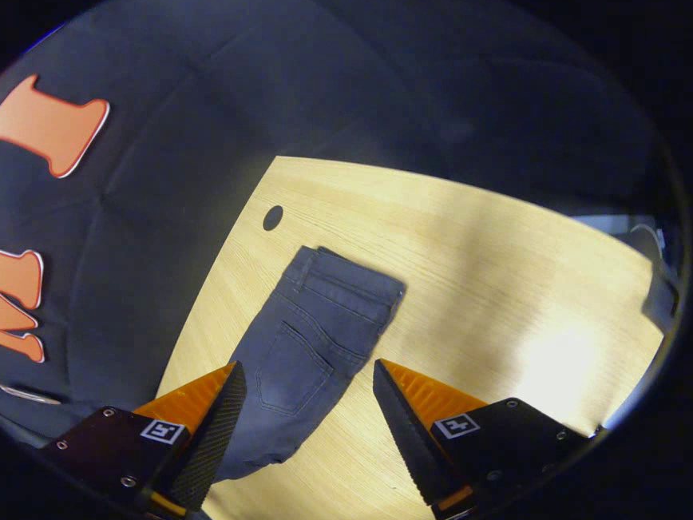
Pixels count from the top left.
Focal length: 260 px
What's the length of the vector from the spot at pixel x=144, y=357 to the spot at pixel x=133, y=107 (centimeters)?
~67.9 cm
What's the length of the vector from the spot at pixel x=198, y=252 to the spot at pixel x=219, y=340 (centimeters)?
~23.2 cm
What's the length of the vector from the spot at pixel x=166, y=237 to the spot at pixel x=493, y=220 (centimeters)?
~55.1 cm
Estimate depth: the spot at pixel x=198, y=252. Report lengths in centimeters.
~50.4 cm
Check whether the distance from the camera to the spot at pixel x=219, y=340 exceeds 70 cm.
Nope
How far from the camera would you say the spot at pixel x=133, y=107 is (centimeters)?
~24.1 cm
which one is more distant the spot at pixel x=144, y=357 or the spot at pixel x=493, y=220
The spot at pixel x=144, y=357
